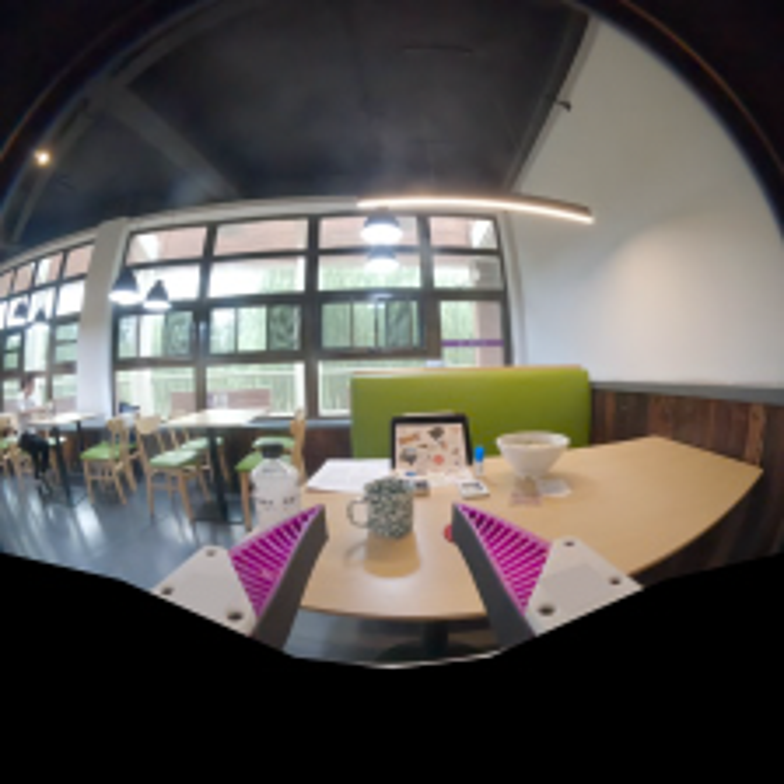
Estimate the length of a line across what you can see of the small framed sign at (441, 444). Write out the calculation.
True span: about 23.4 cm
Edge pixels: (393, 444), (470, 444)
Span in pixels = 470 - 393 = 77 px
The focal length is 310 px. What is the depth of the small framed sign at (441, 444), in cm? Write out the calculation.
Depth = focal length * true span / span in pixels = 310 * 23.4 / 77 = 94.2 cm
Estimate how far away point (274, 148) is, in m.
1.92
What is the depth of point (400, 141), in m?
2.04
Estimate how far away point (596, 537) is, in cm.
38.7
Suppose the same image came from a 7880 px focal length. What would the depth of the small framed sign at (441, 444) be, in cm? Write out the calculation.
Depth = focal length * true span / span in pixels = 7880 * 23.4 / 77 = 2394.7 cm
